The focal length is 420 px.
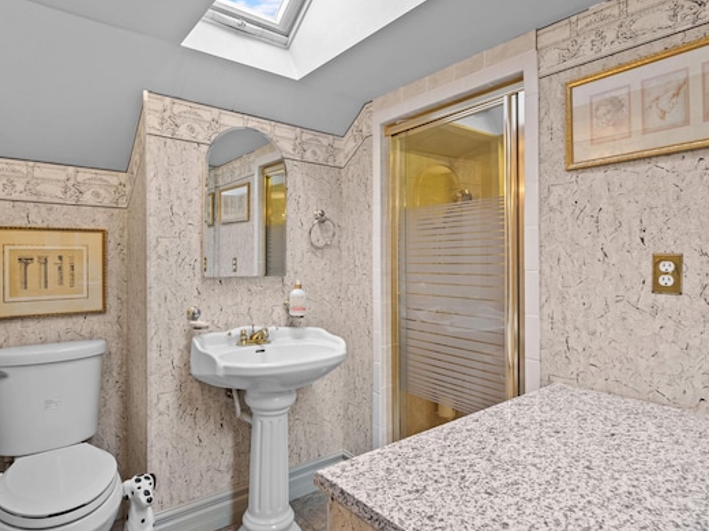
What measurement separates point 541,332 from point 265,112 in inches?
64.4

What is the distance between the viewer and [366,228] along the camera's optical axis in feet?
7.62

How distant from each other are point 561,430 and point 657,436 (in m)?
0.22

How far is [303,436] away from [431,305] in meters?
1.04

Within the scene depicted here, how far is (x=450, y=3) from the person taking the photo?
1.53 m

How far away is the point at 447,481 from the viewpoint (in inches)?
32.4

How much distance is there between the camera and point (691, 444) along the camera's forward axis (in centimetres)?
102

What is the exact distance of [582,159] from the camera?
148cm

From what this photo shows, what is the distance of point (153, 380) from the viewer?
1.85 meters

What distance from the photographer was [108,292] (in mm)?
2205

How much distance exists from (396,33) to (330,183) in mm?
909

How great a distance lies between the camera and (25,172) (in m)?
1.97

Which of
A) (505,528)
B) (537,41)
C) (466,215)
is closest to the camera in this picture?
(505,528)

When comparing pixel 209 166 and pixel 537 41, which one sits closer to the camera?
pixel 537 41

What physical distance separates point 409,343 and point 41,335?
1816 millimetres

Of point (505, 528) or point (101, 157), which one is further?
point (101, 157)

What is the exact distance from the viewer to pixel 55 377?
185cm

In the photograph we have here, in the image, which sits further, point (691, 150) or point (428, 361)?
point (428, 361)

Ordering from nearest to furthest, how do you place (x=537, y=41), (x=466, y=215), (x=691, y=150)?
(x=691, y=150)
(x=537, y=41)
(x=466, y=215)

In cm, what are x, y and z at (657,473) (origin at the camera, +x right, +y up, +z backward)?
(60, -41, -86)

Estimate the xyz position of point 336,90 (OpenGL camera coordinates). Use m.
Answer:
(-0.10, 0.91, -2.19)

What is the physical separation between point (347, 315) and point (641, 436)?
5.20ft

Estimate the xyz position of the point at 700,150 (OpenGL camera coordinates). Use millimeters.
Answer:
(990, 332, -1250)
